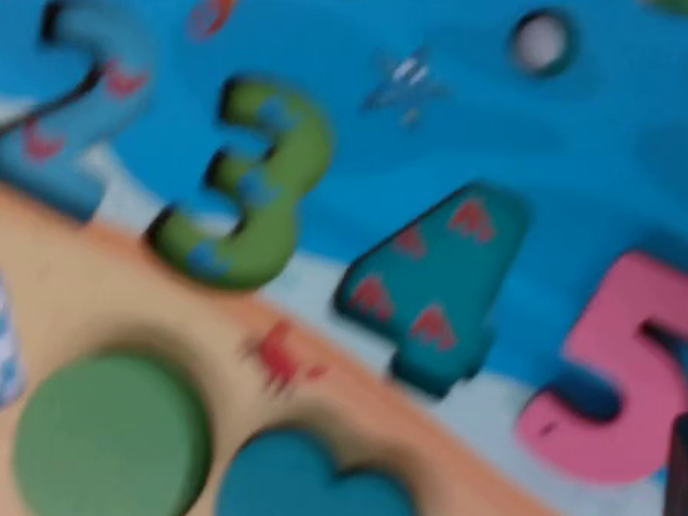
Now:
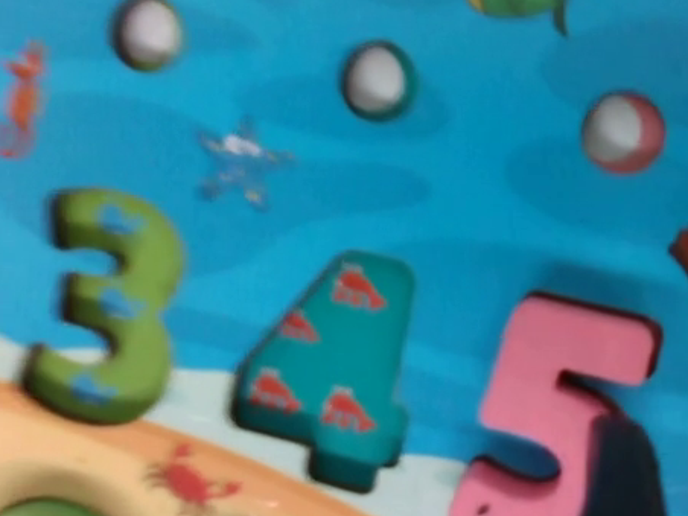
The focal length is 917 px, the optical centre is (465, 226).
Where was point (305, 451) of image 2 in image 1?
[391, 352]
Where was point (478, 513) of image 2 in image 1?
[542, 432]
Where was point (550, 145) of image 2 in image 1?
[677, 129]
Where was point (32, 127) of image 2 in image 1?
[226, 15]
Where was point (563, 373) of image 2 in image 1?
[646, 323]
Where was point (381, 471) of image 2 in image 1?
[457, 383]
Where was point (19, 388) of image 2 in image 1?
[145, 244]
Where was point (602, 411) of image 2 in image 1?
[669, 364]
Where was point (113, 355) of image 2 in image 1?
[238, 232]
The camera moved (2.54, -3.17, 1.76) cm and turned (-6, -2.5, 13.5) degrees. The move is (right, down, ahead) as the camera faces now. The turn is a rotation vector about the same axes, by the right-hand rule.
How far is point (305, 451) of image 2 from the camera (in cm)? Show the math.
In image 1: (391, 352)
Lens distortion: small
With the camera's turn undone = (391, 352) rotated by (6, 2.5, -13.5) degrees = (451, 265)
Shift in y = 265 - 451 = -186 px
Pixels from centre = 265 - 226 = 39 px
Depth = (focal length * move down - pixels from centre * move ahead) / shift = (917 * (-3.17) - 39 * 1.76) / (-186) = (-2906.89 - 68.64) / (-186) = -2975.53 / (-186) = 16.0 cm
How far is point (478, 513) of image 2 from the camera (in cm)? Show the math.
In image 1: (542, 432)
Lens distortion: small
With the camera's turn undone = (542, 432) rotated by (6, 2.5, -13.5) degrees = (615, 307)
Shift in y = 307 - 513 = -206 px
Pixels from centre = 307 - 226 = 81 px
Depth = (focal length * move down - pixels from centre * move ahead) / shift = (917 * (-3.17) - 81 * 1.76) / (-206) = (-2906.89 - 142.56) / (-206) = -3049.45 / (-206) = 14.8 cm
